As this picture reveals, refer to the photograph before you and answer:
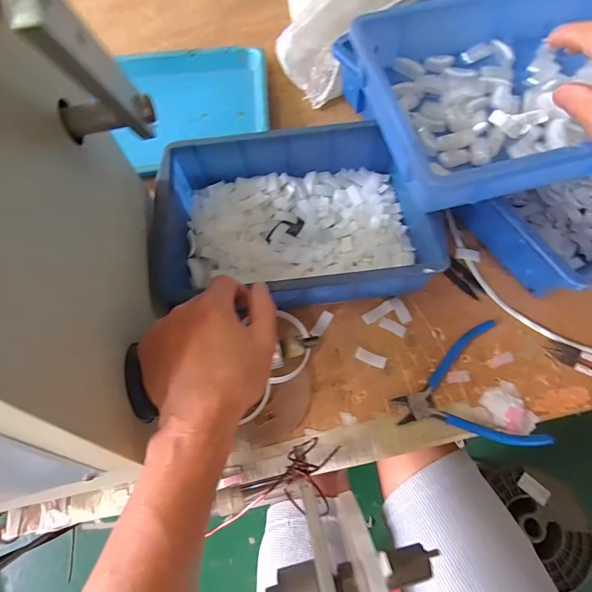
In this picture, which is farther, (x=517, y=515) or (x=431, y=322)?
(x=517, y=515)

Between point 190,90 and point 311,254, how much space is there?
35.7 centimetres

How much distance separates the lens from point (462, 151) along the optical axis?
38.9cm

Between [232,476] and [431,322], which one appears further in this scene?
[431,322]

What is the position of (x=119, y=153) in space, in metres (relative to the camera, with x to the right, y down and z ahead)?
(-0.172, -0.138, 0.352)

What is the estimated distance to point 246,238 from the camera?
1.407 ft

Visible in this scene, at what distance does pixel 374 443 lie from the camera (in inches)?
14.49

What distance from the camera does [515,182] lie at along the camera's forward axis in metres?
0.344

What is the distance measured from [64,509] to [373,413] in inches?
12.68

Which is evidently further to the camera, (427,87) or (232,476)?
(427,87)

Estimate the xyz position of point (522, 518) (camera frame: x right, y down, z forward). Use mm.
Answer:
(435, 427, 696)

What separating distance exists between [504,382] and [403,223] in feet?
0.684

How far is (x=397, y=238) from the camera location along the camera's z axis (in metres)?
0.424

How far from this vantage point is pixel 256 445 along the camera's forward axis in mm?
374

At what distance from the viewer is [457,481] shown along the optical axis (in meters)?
0.409

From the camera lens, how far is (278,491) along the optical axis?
30.3 cm

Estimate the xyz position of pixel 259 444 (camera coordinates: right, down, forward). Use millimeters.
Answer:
(-37, 153, 374)

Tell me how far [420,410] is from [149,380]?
0.855 feet

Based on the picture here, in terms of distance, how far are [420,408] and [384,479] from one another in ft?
0.466

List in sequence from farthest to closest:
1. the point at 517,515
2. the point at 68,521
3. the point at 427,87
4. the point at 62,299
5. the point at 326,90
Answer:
the point at 517,515, the point at 326,90, the point at 427,87, the point at 68,521, the point at 62,299

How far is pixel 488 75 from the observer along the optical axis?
0.421 m

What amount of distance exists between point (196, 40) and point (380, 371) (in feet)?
2.103

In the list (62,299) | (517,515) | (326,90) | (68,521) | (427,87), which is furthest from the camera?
(517,515)
